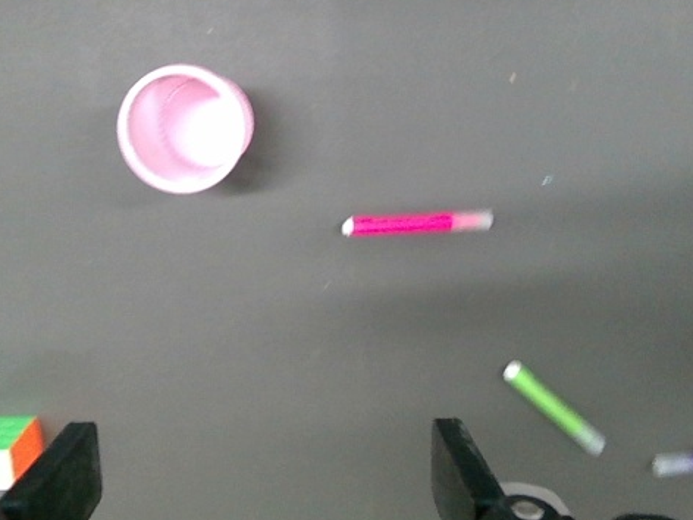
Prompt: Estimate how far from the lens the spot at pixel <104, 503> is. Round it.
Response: Approx. 59 centimetres

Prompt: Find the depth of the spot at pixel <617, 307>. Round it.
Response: Approx. 56 centimetres

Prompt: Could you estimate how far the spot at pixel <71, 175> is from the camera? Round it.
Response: Approx. 50 centimetres

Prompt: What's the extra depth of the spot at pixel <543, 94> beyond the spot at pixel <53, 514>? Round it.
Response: Approx. 38 centimetres

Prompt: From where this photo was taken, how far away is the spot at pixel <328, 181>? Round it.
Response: Approx. 51 centimetres

